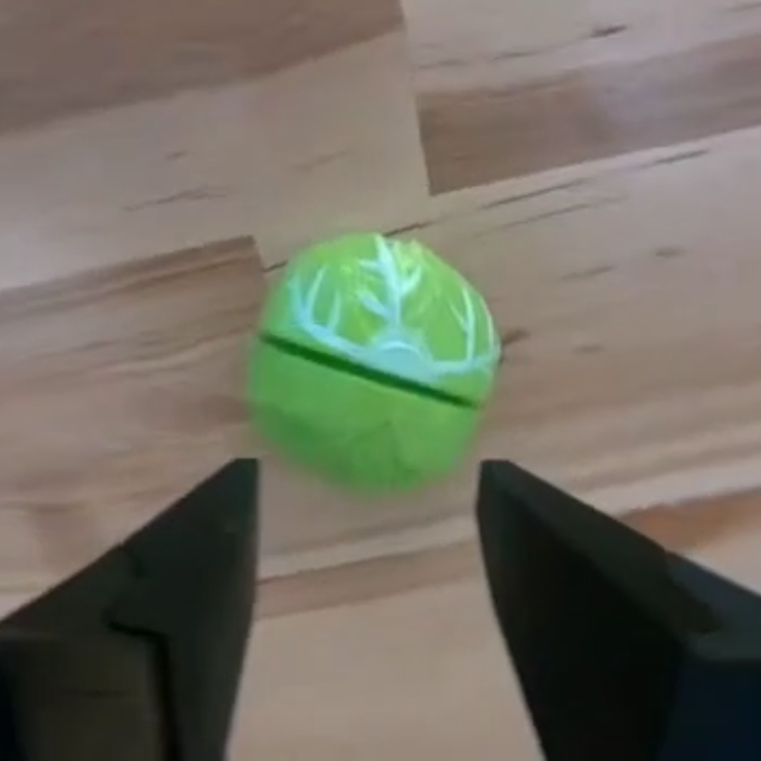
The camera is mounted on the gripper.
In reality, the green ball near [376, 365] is 0.046 m wide.
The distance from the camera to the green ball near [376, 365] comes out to 0.129 m.
